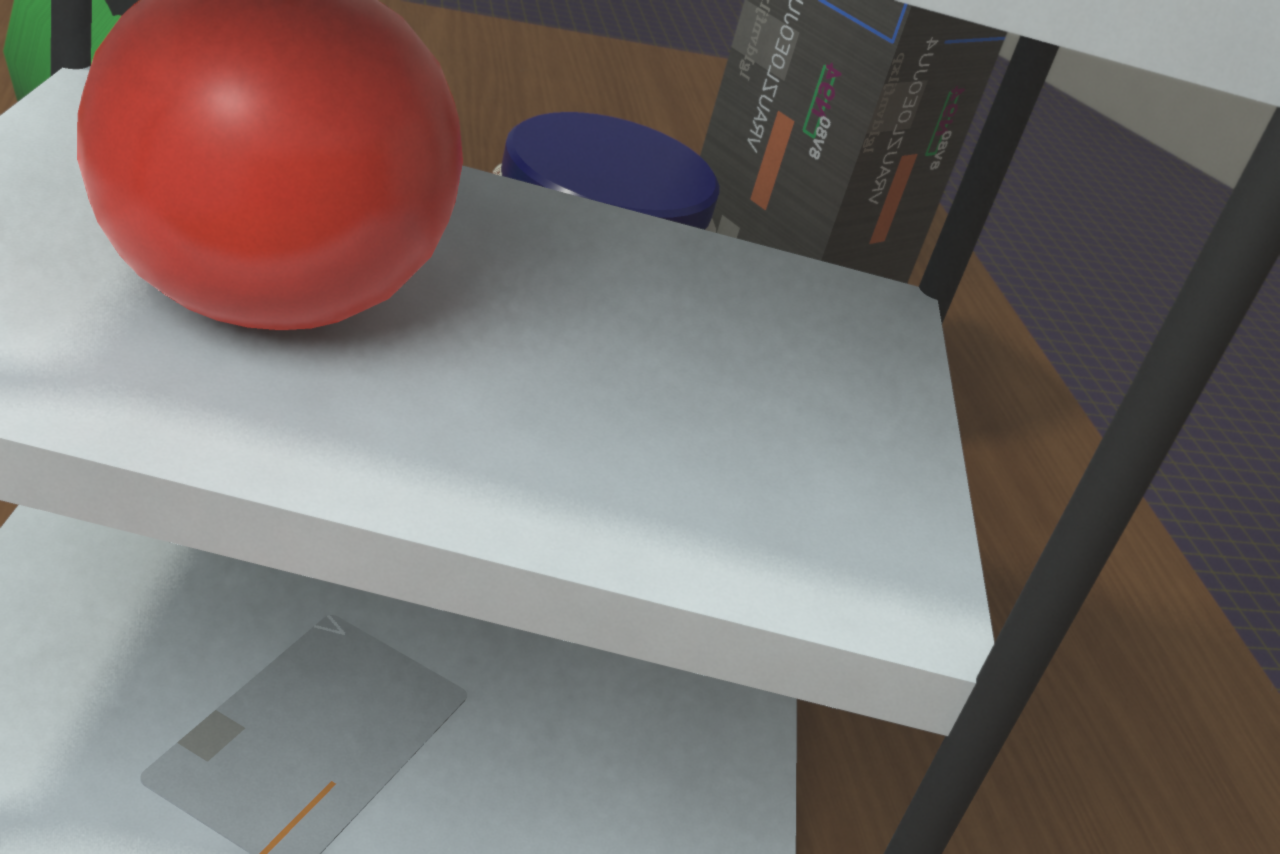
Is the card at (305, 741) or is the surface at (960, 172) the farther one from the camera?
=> surface at (960, 172)
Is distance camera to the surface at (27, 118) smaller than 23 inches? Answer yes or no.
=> Yes
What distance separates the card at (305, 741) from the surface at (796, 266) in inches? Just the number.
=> 7.8
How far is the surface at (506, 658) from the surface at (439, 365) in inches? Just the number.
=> 6.1
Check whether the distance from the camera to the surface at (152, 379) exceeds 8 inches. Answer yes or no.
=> Yes
